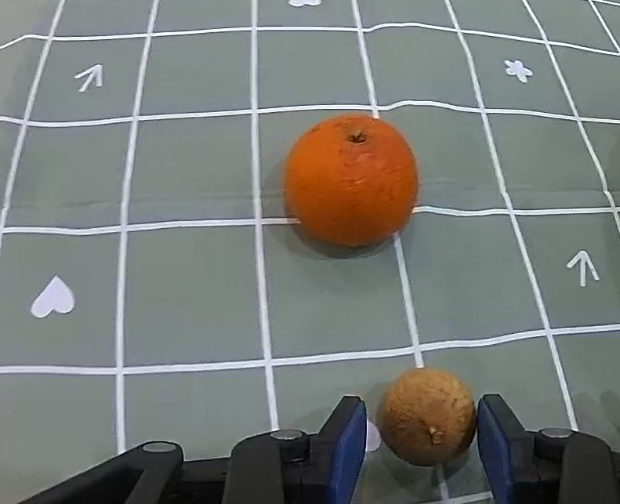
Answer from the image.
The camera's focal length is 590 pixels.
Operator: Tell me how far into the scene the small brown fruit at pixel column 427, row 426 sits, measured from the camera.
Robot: 146 mm
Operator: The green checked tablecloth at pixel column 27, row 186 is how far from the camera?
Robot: 202 mm
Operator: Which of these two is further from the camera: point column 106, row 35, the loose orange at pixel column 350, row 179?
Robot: Point column 106, row 35
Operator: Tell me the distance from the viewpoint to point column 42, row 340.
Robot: 176 mm
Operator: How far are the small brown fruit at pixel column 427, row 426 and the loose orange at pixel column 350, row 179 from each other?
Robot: 77 mm
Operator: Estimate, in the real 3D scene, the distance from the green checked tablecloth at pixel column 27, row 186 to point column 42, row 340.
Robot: 62 mm
